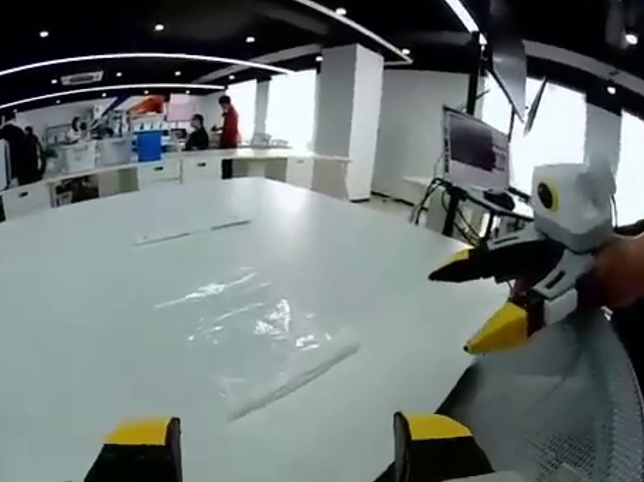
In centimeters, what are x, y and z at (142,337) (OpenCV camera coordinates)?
(-20.2, 10.5, 28.1)

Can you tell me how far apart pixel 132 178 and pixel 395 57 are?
4.516 m

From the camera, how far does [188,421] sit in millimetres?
195

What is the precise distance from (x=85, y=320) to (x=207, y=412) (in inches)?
8.68

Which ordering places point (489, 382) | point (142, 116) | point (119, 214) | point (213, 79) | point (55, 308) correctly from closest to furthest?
point (489, 382) → point (55, 308) → point (119, 214) → point (142, 116) → point (213, 79)

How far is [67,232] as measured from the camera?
1.791ft

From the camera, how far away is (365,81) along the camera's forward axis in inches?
164.81

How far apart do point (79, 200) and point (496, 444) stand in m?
5.268

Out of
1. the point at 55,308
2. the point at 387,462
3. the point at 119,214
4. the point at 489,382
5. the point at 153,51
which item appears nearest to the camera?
the point at 387,462

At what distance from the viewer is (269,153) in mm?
3384

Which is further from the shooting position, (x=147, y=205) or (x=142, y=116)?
(x=142, y=116)

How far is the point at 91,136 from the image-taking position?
4.514 meters

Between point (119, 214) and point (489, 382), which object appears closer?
point (489, 382)

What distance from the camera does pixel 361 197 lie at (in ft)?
15.740

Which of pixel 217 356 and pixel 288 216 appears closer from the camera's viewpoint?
pixel 217 356

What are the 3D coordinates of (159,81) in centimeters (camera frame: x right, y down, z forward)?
(-364.2, -396.1, 562.4)

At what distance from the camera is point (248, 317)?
1.161 ft

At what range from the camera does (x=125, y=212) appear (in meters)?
0.725

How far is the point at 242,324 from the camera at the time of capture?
13.31 inches

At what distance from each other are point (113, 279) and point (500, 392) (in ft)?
1.752

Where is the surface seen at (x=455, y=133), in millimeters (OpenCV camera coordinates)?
(426, -348, 845)

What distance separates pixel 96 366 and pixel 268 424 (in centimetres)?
18.9

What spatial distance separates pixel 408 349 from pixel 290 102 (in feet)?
19.924
